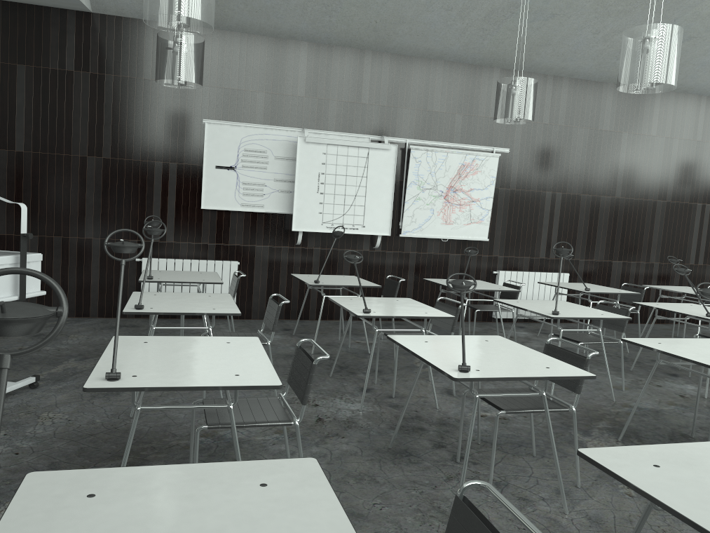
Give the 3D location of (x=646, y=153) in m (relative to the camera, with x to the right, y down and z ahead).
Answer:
(4.01, -1.55, 8.56)

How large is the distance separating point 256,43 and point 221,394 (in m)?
4.58

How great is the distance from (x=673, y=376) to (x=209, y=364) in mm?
4747

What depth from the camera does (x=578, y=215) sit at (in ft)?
27.4

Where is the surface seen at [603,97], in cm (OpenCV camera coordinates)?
(332, -226, 831)

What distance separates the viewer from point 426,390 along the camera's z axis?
15.7 feet

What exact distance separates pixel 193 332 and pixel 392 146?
3111 mm

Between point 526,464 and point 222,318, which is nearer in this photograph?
point 526,464

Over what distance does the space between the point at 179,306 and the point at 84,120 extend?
11.9ft

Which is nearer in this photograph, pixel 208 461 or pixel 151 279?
pixel 208 461

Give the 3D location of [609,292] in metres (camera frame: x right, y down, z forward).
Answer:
(2.69, 0.27, 6.57)

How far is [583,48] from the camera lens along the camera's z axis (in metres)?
7.46

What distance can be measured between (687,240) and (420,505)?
300 inches

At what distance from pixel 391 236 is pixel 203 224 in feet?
7.41

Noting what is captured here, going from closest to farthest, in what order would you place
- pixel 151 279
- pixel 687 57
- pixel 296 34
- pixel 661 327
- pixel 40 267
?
pixel 40 267
pixel 151 279
pixel 296 34
pixel 687 57
pixel 661 327

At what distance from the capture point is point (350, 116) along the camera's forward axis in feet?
24.3

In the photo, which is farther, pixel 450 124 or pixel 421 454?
pixel 450 124

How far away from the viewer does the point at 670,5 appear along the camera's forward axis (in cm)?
666

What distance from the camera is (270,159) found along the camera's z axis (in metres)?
7.15

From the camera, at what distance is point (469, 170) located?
771cm

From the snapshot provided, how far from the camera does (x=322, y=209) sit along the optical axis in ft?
23.6

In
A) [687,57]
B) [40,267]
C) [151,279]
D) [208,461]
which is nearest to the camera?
[208,461]

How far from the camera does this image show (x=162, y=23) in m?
3.43
